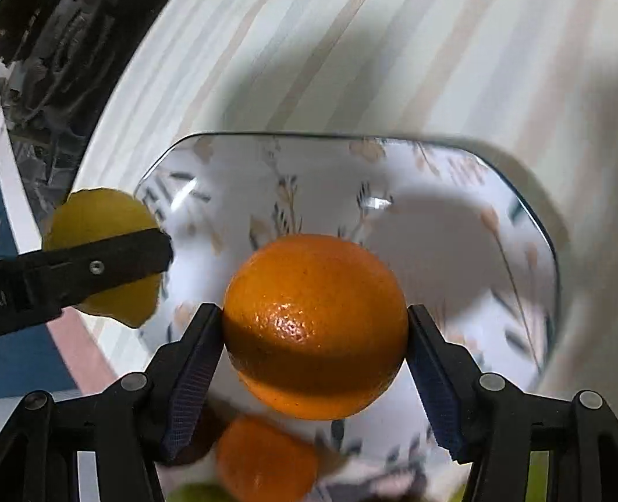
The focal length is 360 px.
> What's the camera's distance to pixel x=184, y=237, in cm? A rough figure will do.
Pixel x=184, y=237 appears at a camera distance of 24 centimeters.
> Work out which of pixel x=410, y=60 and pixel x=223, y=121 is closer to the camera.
Of the two, pixel x=410, y=60 and pixel x=223, y=121, the one nearest the camera is pixel x=410, y=60.
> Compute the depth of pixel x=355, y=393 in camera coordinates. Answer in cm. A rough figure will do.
Measured from the camera, pixel x=355, y=393 is 10 centimeters away.
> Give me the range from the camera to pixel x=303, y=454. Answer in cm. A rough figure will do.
In camera coordinates, pixel x=303, y=454 has a depth of 17 centimeters.
